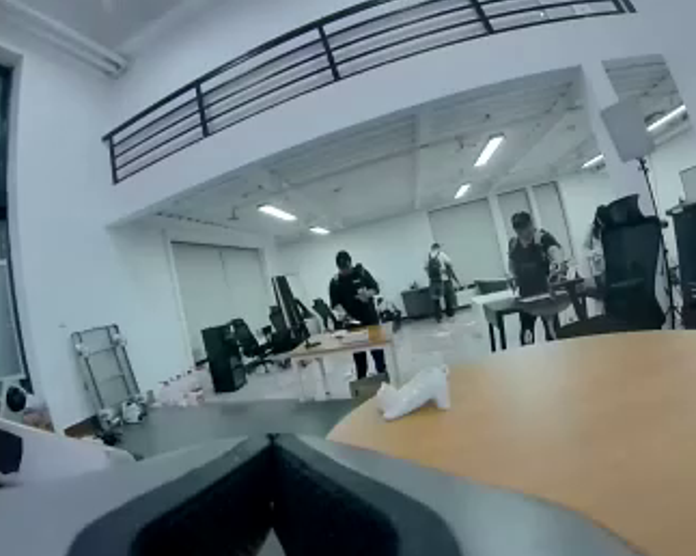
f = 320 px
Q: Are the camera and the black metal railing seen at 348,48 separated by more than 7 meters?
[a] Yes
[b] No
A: b
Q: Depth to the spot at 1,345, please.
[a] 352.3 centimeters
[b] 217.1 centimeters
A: b
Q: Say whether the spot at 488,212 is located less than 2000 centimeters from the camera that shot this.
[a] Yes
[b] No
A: a
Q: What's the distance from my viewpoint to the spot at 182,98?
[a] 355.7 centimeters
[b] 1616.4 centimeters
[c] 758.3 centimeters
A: a
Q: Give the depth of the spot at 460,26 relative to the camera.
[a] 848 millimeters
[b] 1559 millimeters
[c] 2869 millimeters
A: c
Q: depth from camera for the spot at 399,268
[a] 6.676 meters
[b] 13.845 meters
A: a
